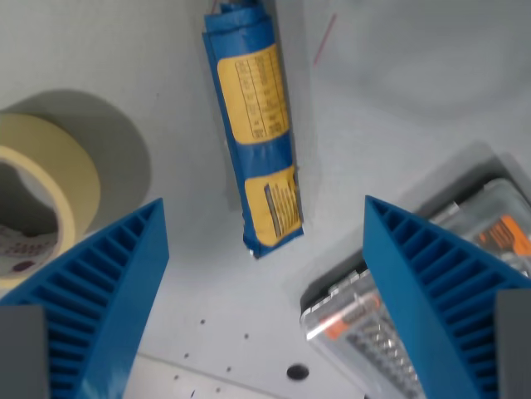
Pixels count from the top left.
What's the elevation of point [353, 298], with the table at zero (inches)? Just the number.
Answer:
0.7
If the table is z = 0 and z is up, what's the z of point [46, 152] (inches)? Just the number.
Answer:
1.3
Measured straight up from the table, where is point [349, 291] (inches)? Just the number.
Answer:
0.6
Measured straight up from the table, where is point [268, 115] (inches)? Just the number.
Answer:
1.2
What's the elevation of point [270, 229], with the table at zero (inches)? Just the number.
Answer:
1.1
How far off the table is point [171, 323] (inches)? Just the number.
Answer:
0.0
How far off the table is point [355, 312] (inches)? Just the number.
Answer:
0.7
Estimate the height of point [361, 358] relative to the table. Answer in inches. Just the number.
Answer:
0.8
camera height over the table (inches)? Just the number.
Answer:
11.9
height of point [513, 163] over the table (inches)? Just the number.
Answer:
0.0
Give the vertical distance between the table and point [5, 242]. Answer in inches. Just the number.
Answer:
0.6
